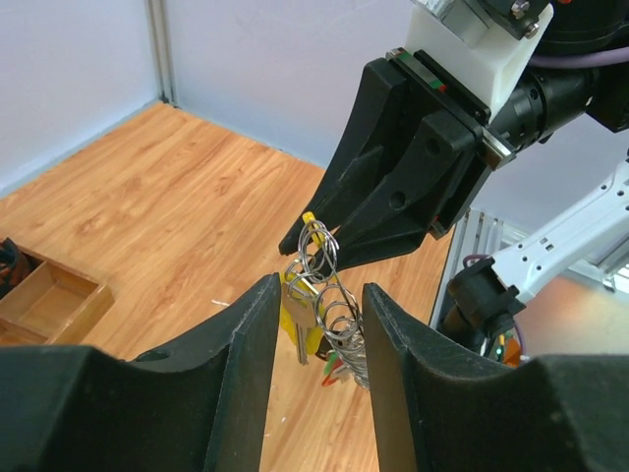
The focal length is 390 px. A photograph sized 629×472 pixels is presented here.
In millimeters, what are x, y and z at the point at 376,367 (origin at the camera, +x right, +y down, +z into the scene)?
(15, 34, 102)

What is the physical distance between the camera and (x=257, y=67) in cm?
78.4

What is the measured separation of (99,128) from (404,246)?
0.767 meters

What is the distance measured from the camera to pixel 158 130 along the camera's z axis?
0.802 m

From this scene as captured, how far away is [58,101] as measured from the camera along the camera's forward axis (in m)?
0.673

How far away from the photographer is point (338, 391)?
1.656ft

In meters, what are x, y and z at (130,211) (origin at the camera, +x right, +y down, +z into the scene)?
(-0.322, -0.047, 0.644)

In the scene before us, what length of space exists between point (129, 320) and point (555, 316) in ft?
2.226

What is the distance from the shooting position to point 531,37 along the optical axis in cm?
13.8

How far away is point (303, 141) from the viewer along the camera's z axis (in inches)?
33.88

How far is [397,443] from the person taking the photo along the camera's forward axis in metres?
0.076

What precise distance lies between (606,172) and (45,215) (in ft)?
3.114

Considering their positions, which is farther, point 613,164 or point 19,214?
point 613,164

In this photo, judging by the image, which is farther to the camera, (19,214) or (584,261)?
(584,261)

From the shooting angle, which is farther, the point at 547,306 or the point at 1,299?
the point at 547,306

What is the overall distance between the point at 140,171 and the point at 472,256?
624 mm

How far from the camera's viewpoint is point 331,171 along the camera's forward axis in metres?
0.212

